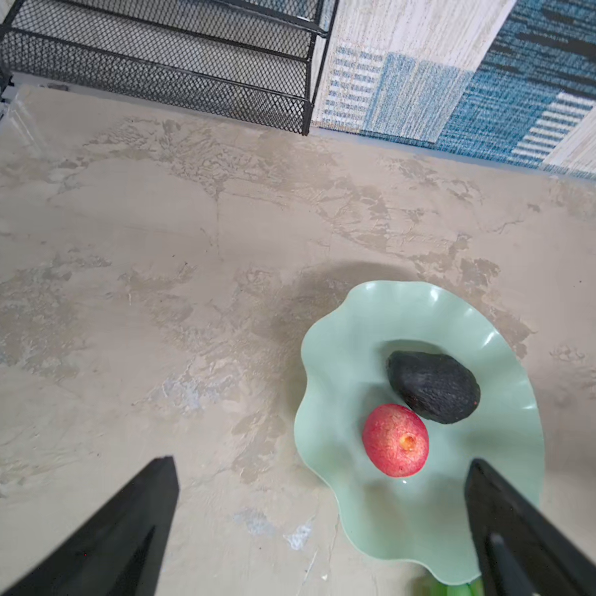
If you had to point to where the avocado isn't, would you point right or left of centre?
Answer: left
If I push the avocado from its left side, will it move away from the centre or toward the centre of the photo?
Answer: away from the centre
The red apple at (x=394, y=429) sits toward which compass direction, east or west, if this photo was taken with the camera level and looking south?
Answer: west
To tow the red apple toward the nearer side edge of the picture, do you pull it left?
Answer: no
